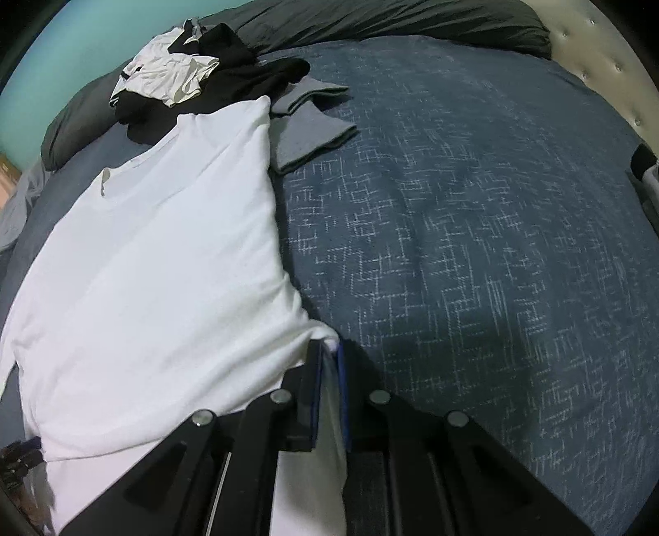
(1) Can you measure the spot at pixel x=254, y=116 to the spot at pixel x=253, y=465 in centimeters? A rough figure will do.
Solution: Straight-line distance, the spot at pixel x=254, y=116 to the spot at pixel x=253, y=465: 21 centimeters.
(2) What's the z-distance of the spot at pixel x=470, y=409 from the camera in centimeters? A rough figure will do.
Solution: The spot at pixel x=470, y=409 lies at roughly 9 centimeters from the camera.
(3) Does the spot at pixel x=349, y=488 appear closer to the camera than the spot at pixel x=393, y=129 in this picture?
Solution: yep
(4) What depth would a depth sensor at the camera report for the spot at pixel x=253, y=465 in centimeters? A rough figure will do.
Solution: Looking through the camera, the spot at pixel x=253, y=465 is about 5 centimeters away.
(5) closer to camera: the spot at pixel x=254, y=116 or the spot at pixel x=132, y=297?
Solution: Comparing how far the spot at pixel x=254, y=116 and the spot at pixel x=132, y=297 are from the camera, the nearer is the spot at pixel x=132, y=297.
